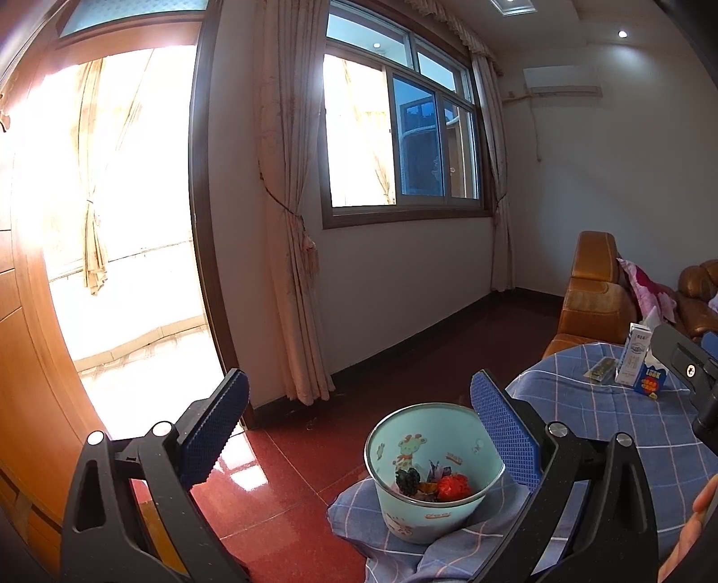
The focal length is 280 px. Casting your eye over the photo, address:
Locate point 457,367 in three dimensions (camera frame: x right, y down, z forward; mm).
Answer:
(624, 460, 1643)

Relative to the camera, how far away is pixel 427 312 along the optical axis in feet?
6.29

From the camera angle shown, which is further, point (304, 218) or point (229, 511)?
point (304, 218)

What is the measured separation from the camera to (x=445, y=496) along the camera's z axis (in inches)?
13.81

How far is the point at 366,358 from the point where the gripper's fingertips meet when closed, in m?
1.50

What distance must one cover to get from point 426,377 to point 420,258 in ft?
2.45

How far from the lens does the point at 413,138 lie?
1.66m

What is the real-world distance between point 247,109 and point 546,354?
1.57 metres

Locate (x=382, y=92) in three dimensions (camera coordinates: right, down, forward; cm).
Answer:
(14.4, -125.6, 137.9)

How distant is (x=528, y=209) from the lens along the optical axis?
231.1 centimetres

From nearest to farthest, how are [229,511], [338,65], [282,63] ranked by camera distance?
[229,511]
[282,63]
[338,65]

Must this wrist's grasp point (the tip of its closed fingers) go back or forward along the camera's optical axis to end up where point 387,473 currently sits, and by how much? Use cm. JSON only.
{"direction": "forward", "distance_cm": 32.3}

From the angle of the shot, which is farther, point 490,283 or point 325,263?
point 490,283

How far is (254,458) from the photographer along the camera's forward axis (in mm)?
986

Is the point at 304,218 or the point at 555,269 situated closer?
the point at 304,218

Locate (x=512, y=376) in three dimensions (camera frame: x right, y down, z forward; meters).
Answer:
(0.942, 0.503, 1.462)

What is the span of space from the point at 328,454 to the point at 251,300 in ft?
2.37

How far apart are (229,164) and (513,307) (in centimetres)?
262.7

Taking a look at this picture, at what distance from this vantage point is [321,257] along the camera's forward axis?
4.147ft

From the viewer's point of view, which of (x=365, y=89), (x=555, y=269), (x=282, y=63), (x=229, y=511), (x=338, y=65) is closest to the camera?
(x=229, y=511)

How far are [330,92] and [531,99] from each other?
226.1 cm

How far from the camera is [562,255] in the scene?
7.101ft

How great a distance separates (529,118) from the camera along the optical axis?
2.00 meters

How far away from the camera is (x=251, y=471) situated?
3.004 ft

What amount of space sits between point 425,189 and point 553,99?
191.3 cm

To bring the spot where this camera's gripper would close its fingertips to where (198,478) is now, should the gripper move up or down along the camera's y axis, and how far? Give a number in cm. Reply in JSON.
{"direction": "down", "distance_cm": 2.6}

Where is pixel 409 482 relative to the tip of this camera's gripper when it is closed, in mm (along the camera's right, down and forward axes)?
(84, 280, 252)
